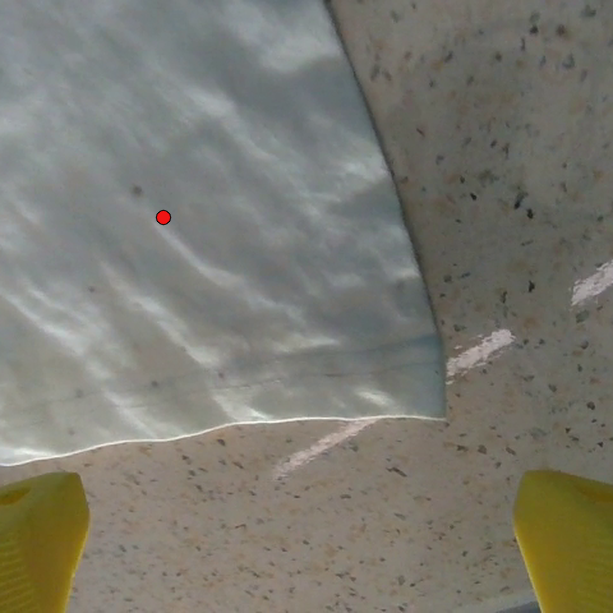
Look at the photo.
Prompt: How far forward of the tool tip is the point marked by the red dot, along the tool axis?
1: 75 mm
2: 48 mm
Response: 1

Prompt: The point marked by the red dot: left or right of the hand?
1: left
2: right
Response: 1

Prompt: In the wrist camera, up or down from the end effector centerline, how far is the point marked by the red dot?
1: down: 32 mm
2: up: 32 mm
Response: 2

